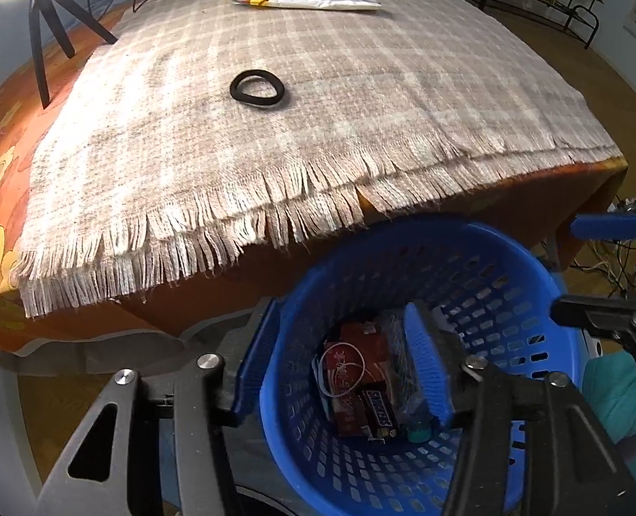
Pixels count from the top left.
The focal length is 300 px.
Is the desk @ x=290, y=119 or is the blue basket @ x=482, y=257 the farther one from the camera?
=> blue basket
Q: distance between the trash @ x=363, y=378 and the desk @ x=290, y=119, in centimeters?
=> 30.6
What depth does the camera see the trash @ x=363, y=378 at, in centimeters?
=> 34.8
